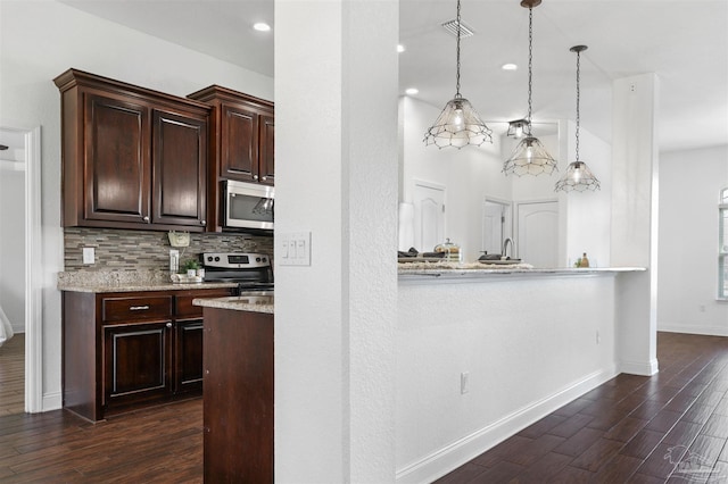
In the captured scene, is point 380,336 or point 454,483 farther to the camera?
point 454,483

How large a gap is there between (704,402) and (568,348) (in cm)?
109

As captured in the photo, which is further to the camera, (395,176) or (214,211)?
(214,211)

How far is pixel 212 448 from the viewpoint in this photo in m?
2.17

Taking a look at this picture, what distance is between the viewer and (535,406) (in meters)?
3.28

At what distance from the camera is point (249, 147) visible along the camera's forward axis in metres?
4.50

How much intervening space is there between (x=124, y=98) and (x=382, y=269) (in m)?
2.93

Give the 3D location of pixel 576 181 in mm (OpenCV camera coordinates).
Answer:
(1952, -560, 4688)

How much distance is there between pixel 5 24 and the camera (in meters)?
3.42

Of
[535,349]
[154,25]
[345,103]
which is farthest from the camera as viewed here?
[154,25]

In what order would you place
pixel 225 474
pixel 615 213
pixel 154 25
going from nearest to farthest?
pixel 225 474 < pixel 154 25 < pixel 615 213

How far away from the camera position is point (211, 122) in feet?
14.0

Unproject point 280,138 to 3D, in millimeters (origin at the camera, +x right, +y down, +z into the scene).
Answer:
(-294, -366, 1791)

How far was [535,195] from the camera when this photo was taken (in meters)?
7.96

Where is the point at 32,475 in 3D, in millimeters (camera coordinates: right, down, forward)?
(-1595, 1125, 2451)

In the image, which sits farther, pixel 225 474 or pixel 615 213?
pixel 615 213

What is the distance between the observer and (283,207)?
1766 mm

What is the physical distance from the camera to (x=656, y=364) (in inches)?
196

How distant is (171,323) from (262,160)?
1.69 metres

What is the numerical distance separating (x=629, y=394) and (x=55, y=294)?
4.39m

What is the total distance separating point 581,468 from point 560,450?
231mm

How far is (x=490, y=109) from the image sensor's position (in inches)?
253

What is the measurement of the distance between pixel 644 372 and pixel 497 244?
3.33 metres
